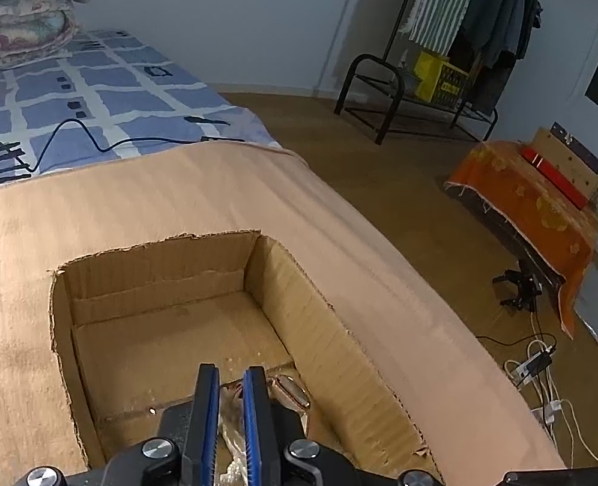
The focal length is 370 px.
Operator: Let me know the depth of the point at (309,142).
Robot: 1522mm
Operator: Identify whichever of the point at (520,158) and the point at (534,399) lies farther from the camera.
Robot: the point at (520,158)
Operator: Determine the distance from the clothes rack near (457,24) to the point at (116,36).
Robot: 1757mm
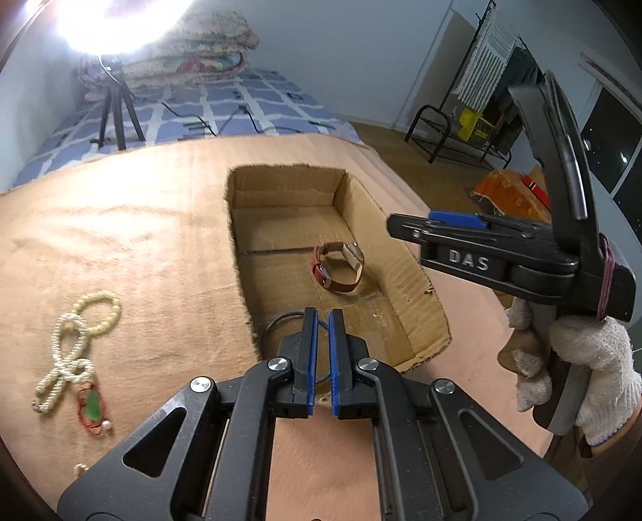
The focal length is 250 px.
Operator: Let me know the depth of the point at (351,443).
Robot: 170mm
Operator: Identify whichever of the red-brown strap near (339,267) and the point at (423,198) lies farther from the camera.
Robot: the point at (423,198)
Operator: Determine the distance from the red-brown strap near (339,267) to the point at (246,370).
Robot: 158mm
